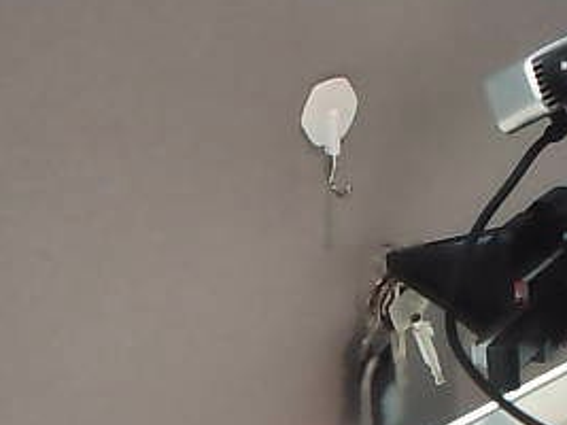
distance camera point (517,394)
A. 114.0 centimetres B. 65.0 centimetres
B
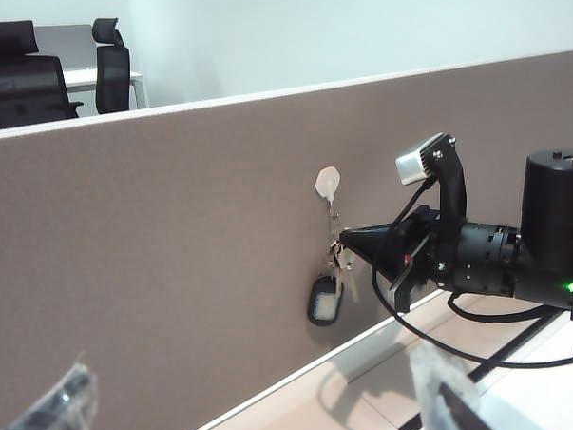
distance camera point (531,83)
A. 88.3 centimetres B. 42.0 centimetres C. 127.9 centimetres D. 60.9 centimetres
D
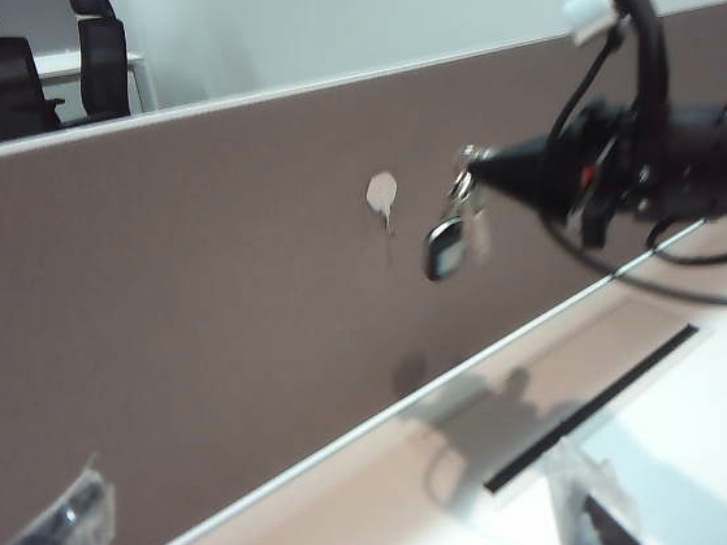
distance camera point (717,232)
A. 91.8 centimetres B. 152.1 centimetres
A
